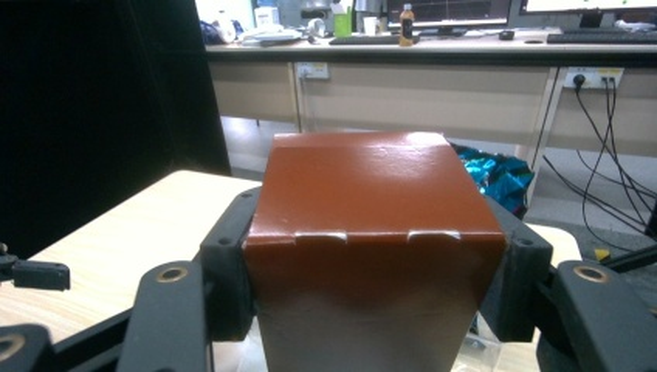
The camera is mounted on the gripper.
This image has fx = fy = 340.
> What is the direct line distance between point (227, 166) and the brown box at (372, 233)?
65.4 inches
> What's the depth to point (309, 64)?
65.4 inches
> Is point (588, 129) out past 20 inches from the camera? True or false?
True
